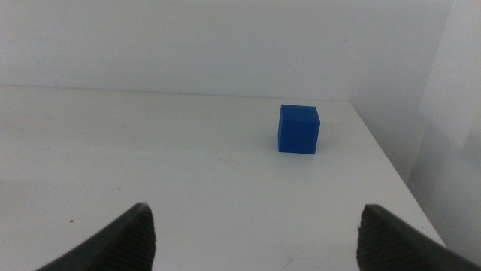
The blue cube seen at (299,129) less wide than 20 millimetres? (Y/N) N
